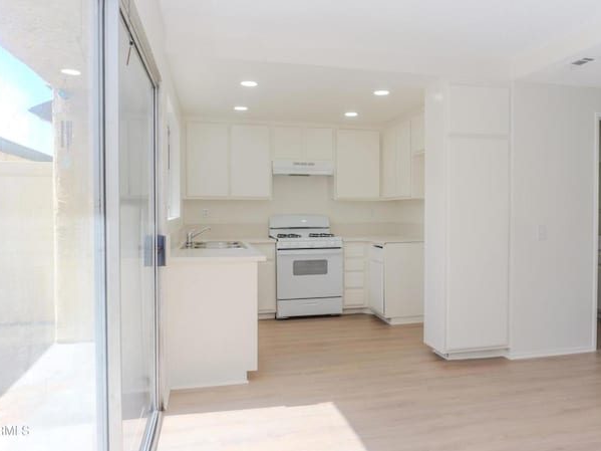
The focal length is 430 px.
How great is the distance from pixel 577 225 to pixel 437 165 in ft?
4.20

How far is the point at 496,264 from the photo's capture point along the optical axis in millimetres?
3305

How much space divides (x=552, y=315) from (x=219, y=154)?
353cm

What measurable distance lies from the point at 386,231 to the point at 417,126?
166cm

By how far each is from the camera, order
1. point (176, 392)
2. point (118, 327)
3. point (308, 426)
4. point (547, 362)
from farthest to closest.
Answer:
point (547, 362) → point (176, 392) → point (308, 426) → point (118, 327)

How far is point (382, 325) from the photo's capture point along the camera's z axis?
434 centimetres

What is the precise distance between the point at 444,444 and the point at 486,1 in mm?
2336

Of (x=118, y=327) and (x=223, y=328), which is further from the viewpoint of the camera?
(x=223, y=328)

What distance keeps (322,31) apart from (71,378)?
246 cm

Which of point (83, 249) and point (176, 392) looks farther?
point (176, 392)

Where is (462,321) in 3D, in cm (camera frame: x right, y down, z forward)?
(124, 74, 327)

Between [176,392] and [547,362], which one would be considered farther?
[547,362]

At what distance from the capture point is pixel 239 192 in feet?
15.8

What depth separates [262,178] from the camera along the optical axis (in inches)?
192

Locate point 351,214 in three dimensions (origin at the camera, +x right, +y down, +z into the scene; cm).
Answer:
(65, -14, 548)

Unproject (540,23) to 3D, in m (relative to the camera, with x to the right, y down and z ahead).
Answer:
(1.49, -1.25, 2.64)

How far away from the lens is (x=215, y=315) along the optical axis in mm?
2829

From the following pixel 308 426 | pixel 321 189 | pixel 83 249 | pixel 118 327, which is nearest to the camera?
pixel 83 249

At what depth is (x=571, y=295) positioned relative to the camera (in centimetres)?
344

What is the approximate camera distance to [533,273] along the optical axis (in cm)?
336

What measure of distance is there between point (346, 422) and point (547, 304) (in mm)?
2058

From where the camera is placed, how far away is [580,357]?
3.36 meters

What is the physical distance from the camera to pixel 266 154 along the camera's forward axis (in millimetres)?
4866
